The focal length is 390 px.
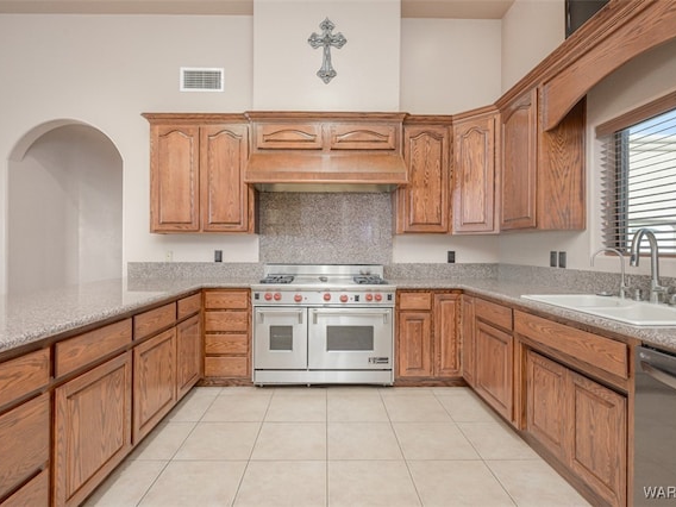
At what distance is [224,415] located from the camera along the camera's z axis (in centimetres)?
273

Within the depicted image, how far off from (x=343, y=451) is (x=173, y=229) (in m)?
2.35

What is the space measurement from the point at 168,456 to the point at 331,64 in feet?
11.0

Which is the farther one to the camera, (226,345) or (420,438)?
(226,345)

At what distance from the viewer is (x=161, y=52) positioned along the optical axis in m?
3.77

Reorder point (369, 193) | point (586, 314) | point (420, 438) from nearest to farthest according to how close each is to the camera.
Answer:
1. point (586, 314)
2. point (420, 438)
3. point (369, 193)

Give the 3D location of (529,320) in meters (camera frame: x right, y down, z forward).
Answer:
(1.08, 0.38, 2.22)

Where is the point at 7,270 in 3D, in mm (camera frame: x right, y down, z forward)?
(-3210, 168, 3704)

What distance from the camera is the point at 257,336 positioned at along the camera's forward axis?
322cm

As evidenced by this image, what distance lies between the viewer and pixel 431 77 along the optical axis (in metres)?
3.92

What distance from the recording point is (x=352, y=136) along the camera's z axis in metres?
3.44

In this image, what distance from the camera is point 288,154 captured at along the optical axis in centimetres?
341

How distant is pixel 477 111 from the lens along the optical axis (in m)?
3.34

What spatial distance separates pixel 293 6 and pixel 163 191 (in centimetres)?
208

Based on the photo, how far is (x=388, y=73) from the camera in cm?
366

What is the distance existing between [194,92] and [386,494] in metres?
3.73

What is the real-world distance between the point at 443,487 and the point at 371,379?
1319 mm

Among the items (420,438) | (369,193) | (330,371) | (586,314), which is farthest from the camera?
(369,193)

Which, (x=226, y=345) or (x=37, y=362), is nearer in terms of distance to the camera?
(x=37, y=362)

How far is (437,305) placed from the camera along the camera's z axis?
3.29m

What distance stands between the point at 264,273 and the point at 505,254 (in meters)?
2.34

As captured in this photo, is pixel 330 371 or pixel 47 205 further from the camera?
pixel 47 205

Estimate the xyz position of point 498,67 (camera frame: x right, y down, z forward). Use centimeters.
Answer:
(161, -188, 396)
